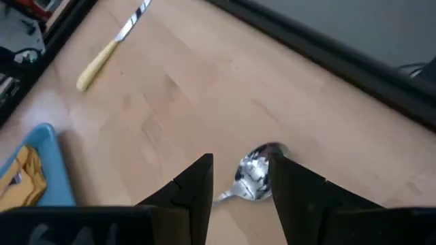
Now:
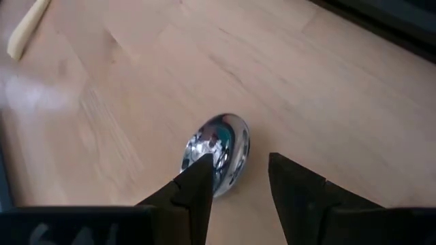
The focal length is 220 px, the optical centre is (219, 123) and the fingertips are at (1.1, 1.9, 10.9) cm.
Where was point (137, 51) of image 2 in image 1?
[194, 92]
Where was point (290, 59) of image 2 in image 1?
[313, 108]
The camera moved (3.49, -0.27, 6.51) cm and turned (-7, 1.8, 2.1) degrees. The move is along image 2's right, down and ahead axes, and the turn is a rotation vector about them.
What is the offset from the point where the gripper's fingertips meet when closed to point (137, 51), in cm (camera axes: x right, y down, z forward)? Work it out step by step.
In image 1: (194, 92)
Lens distortion: small
Without the rotation = (194, 92) rotated by (7, -1.8, -2.1) degrees = (185, 65)
Shift in x = 185 - 137 = 48 px
Pixels from centre = 185 - 219 = -34 px
Depth = (focal length * move right - pixels from centre * move ahead) / shift = (220 * 3.49 - (-34) * 6.51) / 48 = (767.8 - (-221.34)) / 48 = 989.14 / 48 = 20.6 cm
Right of the camera = (x - centre x) * depth / focal length = (137 - 219) * 20.6 / 220 = -7.7 cm
Down from the camera = (y - centre y) * depth / focal length = (51 - 123) * 20.6 / 220 = -6.7 cm
Offset = (right, down, depth) - fingertips = (-7.7, -6.7, 20.6) - (1.1, 1.9, 10.9) = (-8.8, -8.6, 9.7) cm
Between the fingers? no
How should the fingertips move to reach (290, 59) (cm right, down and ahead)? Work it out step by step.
In image 1: (313, 108)
Lens distortion: small
Without the rotation = (313, 108) rotated by (7, -1.8, -2.1) degrees = (305, 78)
Shift in y = 78 - 59 = 19 px
Pixels from centre = 78 - 123 = -45 px
Depth = (focal length * move down - pixels from centre * move ahead) / shift = (220 * (-0.27) - (-45) * 6.51) / 19 = (-59.4 - (-292.95)) / 19 = 233.55 / 19 = 12.3 cm
Right of the camera = (x - centre x) * depth / focal length = (290 - 219) * 12.3 / 220 = 4.0 cm
Down from the camera = (y - centre y) * depth / focal length = (59 - 123) * 12.3 / 220 = -3.6 cm
Offset = (right, down, depth) - fingertips = (4.0, -3.6, 12.3) - (1.1, 1.9, 10.9) = (2.9, -5.5, 1.4) cm
Between the fingers? no
